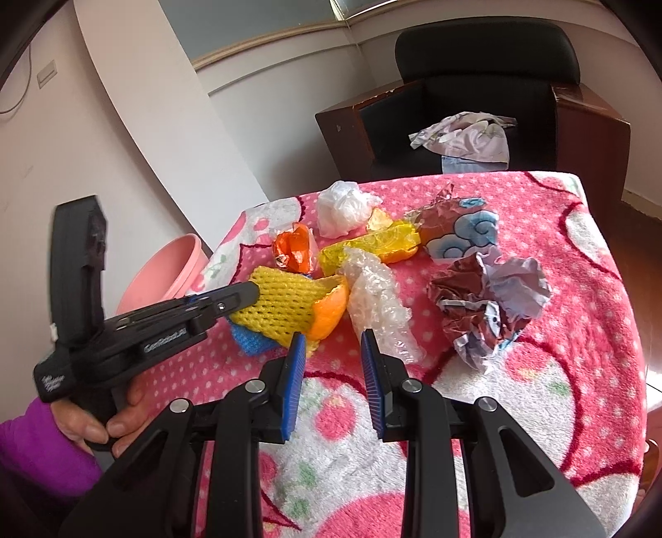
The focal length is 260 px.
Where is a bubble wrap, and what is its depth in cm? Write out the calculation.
Position in the image: (375, 307)
Edges: (350, 316), (399, 298)
Size in the image = √((399 - 350)² + (316 - 298)²) = 52 px
True size ≈ 3.5 cm
Distance from the camera = focal length × true size / size in the image = 260 × 3.5 / 52 = 17.5 cm
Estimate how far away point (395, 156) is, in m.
0.708
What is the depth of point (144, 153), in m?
0.550
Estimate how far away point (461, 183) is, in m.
0.259
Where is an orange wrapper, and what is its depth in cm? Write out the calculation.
Position in the image: (295, 247)
Edges: (273, 245), (317, 249)
Size in the image = √((317 - 273)² + (249 - 245)²) = 44 px
True size ≈ 4.2 cm
Distance from the camera = focal length × true size / size in the image = 260 × 4.2 / 44 = 24.8 cm
